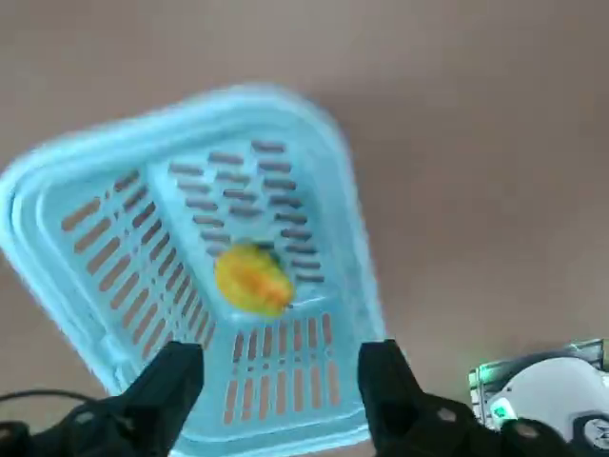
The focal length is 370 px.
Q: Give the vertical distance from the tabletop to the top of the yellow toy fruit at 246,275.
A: Its top is 0.058 m up.
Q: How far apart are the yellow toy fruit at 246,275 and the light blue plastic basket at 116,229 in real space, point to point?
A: Around 0.142 m, point to point.
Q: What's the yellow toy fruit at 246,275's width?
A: Somewhere near 0.095 m.
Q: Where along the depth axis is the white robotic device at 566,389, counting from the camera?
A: Maybe 0.499 m.
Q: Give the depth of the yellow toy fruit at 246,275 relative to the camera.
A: It's roughly 0.410 m from the lens.
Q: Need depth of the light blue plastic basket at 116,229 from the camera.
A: The depth is 0.323 m.
